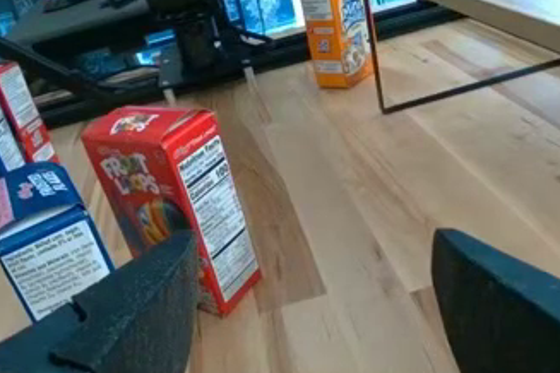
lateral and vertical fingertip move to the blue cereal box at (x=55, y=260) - left: 0.102 metres, down: 0.069 metres
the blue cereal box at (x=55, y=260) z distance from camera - 0.237 metres
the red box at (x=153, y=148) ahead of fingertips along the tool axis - 0.177 metres
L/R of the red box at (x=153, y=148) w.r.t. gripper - left
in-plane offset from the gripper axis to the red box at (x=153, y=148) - left: 0.071 metres, down: 0.042 metres
